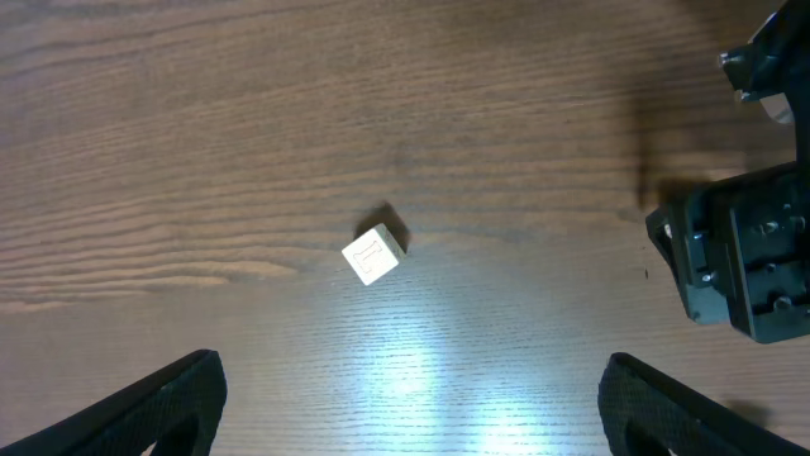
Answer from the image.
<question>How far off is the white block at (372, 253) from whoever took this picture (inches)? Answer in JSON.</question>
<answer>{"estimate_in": 11}</answer>
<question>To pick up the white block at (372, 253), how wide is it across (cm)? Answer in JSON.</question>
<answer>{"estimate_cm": 3}</answer>
